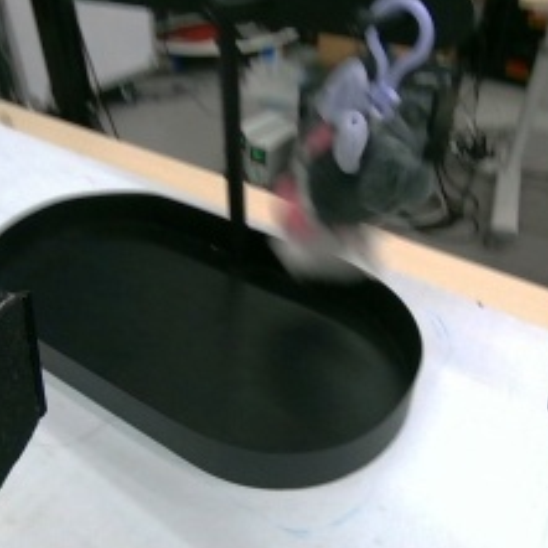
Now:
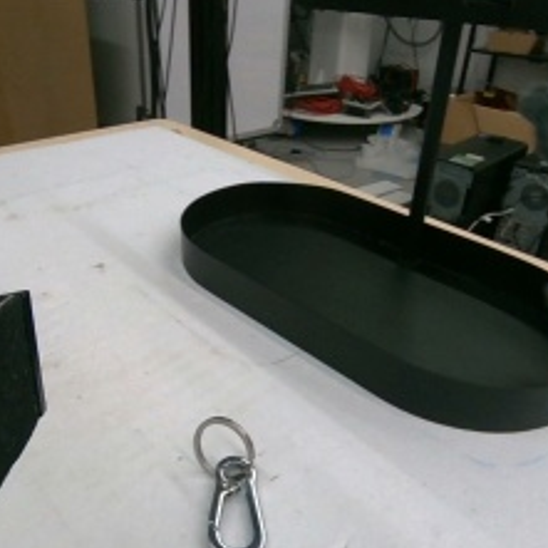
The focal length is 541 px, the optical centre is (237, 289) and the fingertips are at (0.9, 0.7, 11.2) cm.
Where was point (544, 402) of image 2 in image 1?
[369, 446]
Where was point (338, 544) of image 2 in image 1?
out of view
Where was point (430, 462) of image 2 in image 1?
[241, 542]
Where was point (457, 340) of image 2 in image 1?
[284, 369]
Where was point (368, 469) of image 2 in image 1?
out of view
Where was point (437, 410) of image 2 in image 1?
[251, 475]
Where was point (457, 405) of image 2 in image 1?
[271, 471]
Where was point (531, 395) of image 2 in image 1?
[352, 445]
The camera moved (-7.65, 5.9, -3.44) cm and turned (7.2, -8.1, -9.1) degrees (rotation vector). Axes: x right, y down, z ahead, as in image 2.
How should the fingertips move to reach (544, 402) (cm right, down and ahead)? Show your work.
Match in image 1: (369, 446)
Lens distortion: small
Without the rotation = (369, 446) rotated by (-7.2, 8.1, 9.1) degrees = (427, 559)
Disparity in y = 559 - 402 = 157 px
Pixels from centre = 559 - 289 = 270 px
Depth = (focal length * move down - pixels from centre * move ahead) / disparity = (541 * 5.9 - 270 * (-3.44)) / 157 = (3191.9 - (-928.8)) / 157 = 4120.7 / 157 = 26.2 cm
Right of the camera ~ 15.0 cm
Down from the camera ~ 5.6 cm
From the fingertips = (right, down, depth) - fingertips = (15.0, 5.6, 26.2) - (0.9, 0.7, 11.2) = (14.1, 4.9, 15.0) cm
Would the fingertips close on that exact spot? no
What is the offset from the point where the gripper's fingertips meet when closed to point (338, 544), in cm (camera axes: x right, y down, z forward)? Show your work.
Match in image 1: out of view, so can't triangulate
Depth by eye ~ 21.6 cm
Right of the camera = (x - centre x) * depth / focal length = (338 - 237) * 21.6 / 541 = 4.0 cm
Down from the camera = (y - centre y) * depth / focal length = (544 - 289) * 21.6 / 541 = 10.2 cm
From the fingertips = (right, down, depth) - fingertips = (4.0, 10.2, 21.6) - (0.9, 0.7, 11.2) = (3.1, 9.5, 10.4) cm
Would the fingertips close on that exact spot? no
